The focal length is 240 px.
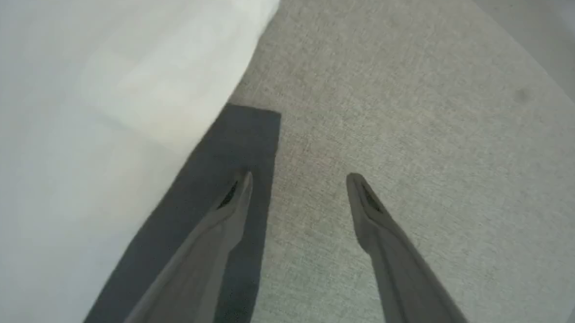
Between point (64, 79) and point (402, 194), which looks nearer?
point (64, 79)

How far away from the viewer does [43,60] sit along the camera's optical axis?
8.8cm

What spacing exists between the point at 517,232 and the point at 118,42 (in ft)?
0.840

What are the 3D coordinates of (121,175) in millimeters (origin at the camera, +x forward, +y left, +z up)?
(96, 67, -6)

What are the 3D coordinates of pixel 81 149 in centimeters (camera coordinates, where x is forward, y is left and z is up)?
(9.0, 7.9, 0.4)

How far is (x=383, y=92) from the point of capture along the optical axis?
0.466ft

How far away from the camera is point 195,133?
108mm

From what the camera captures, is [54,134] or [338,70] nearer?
[54,134]

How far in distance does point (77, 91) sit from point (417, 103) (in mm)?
173

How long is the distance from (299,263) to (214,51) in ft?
0.378

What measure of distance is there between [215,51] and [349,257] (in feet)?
0.423

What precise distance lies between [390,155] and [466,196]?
0.062 m

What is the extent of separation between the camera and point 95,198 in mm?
93

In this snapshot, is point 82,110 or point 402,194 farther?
point 402,194

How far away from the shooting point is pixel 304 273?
133mm

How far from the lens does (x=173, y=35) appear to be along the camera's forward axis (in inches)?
3.87

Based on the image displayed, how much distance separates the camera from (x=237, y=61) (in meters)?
0.111

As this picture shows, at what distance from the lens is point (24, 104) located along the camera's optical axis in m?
0.086

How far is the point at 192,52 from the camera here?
4.00 inches

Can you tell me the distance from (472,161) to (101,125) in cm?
20.6

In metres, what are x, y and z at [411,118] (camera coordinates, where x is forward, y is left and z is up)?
(0.146, -0.077, 0.026)
